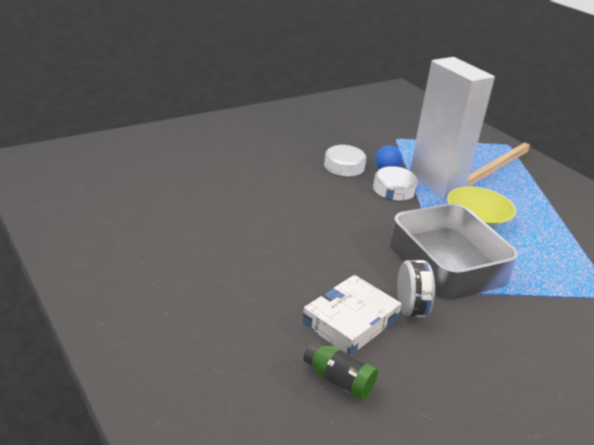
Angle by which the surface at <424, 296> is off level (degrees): 66
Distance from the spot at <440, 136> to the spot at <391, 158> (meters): 0.119
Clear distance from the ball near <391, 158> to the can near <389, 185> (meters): 0.013
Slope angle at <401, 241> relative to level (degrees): 90
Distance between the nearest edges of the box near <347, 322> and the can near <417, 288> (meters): 0.007
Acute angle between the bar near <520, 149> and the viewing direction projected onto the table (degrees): 41
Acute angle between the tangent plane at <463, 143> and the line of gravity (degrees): 0
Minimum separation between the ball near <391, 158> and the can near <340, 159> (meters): 0.021
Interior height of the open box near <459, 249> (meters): 0.050
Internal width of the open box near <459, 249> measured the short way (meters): 0.142
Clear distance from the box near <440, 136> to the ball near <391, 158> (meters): 0.019
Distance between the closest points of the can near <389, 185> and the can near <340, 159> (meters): 0.042
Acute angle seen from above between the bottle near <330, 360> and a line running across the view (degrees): 35
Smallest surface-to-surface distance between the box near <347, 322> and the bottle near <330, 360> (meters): 0.026
